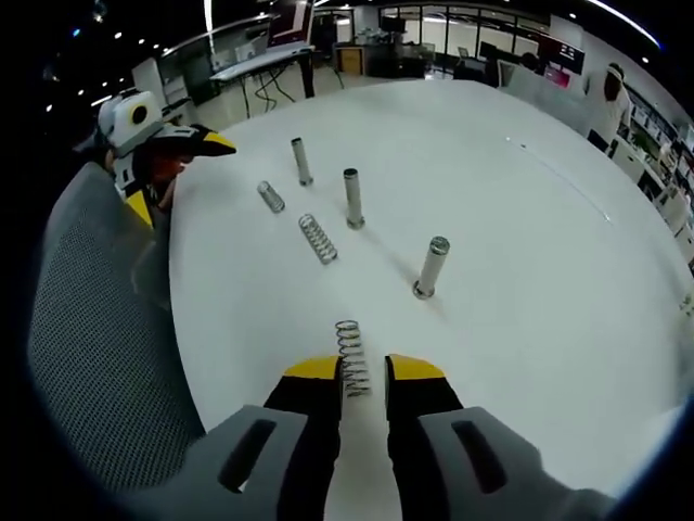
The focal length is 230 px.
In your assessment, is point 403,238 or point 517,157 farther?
point 517,157

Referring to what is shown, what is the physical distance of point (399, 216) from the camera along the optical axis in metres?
0.22

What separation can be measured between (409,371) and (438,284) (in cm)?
9.6

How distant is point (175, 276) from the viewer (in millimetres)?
194

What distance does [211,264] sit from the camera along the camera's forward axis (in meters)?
0.20

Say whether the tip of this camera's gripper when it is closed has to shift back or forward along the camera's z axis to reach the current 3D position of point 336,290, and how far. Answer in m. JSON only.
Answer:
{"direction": "forward", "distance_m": 0.049}

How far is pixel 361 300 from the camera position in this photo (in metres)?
0.17

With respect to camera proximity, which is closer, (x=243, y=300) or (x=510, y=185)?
(x=243, y=300)

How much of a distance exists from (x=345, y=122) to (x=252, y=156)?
0.18m

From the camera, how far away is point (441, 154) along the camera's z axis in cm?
28.8

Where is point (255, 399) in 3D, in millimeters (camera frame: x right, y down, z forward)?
(-69, 99, 126)

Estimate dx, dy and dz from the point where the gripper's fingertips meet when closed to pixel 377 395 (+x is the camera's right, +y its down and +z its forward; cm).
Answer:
(1.1, 2.6, 0.1)

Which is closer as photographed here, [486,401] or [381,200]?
[486,401]

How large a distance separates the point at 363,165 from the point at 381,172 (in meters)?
0.03

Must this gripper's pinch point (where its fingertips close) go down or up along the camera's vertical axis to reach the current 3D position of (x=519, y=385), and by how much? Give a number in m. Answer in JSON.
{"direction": "down", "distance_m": 0.031}

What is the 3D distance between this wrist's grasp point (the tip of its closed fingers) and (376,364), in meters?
0.02

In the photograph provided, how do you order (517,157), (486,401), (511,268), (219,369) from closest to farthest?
(486,401), (219,369), (511,268), (517,157)

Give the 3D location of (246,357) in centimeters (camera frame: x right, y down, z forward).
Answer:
(-8.0, 7.4, 14.5)

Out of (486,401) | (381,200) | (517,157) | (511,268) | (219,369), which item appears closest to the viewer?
(486,401)

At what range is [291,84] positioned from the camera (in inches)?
101.46

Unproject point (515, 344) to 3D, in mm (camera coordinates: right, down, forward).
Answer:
(121, 66, 133)

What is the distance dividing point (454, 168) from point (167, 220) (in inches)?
16.44

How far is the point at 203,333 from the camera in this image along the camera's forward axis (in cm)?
15.6

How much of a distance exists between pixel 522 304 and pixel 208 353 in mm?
259

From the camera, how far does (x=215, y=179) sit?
11.74 inches

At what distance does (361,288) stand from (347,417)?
3.74 inches

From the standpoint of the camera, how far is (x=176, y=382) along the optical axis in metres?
0.14
